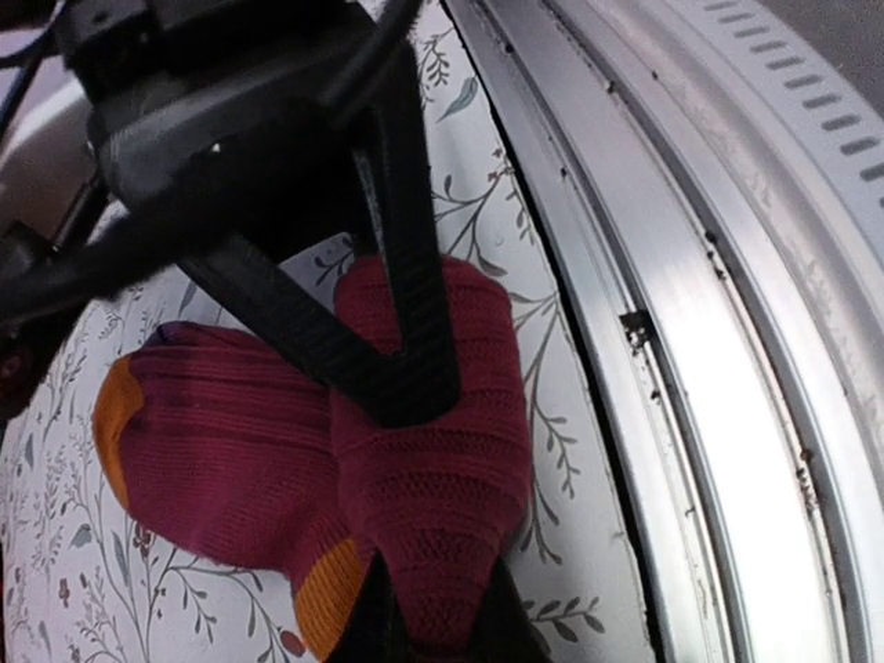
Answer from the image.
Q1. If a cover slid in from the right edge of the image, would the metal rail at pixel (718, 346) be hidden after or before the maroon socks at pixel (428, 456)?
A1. Before

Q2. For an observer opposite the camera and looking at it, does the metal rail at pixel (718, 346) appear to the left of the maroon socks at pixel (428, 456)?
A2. Yes

